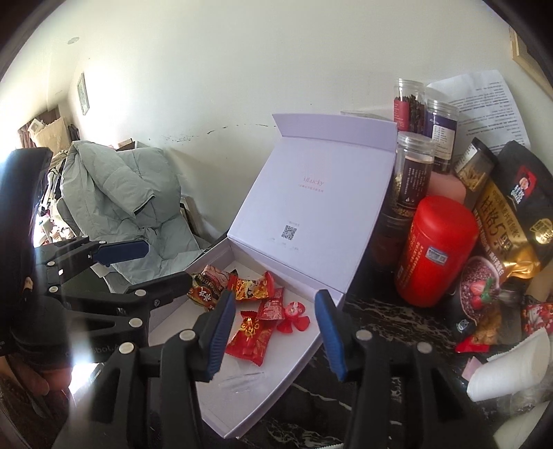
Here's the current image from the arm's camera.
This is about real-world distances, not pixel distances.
[INFO] the spot at (219,351) ↔ the spot at (275,114) distance: 0.383 m
[INFO] the spot at (219,351) vs the spot at (141,235) closest: The spot at (219,351)
[INFO] depth offset the spot at (275,103) relative to the spot at (400,263): 0.150 m
[INFO] the spot at (275,114) distance to camera: 0.343 m
[INFO] line length the spot at (391,123) to the spot at (407,324): 0.295 m
